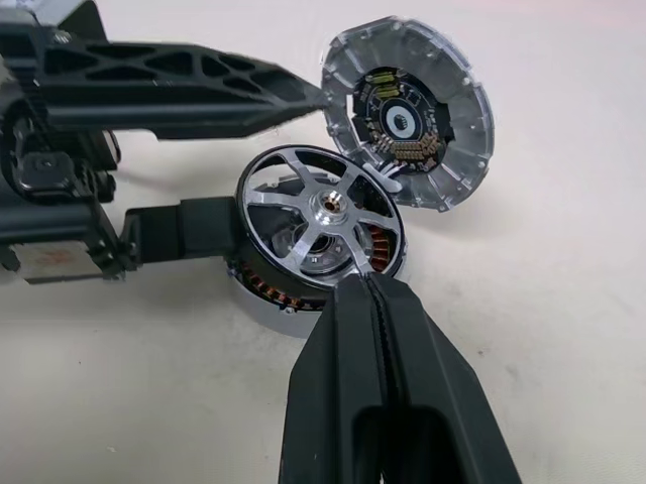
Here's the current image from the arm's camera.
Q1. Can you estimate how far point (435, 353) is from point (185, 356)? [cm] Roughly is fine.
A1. 15 cm

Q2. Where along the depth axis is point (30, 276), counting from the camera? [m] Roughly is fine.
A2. 0.13 m

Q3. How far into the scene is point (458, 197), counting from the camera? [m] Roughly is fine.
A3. 0.17 m

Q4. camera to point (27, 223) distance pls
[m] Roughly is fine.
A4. 0.11 m

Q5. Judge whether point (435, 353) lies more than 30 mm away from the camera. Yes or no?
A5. Yes

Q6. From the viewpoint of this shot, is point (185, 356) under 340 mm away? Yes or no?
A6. Yes

